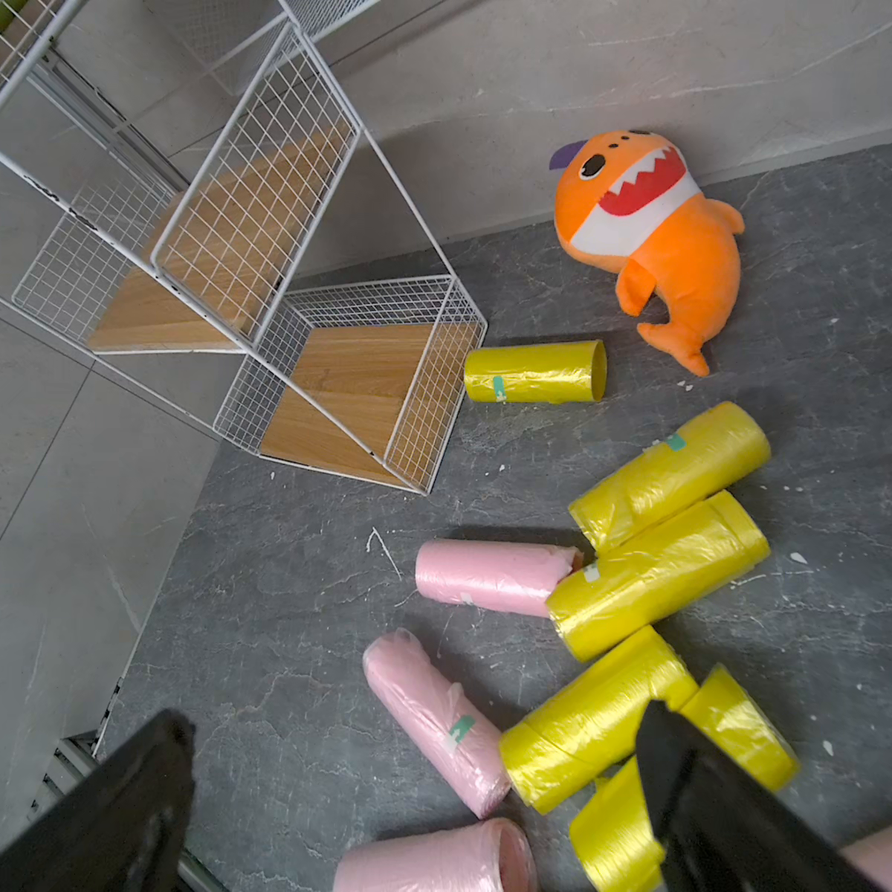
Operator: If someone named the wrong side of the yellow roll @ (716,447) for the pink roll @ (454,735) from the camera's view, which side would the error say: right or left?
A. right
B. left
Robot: A.
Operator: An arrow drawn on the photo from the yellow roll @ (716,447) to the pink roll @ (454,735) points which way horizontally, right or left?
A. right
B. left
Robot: B.
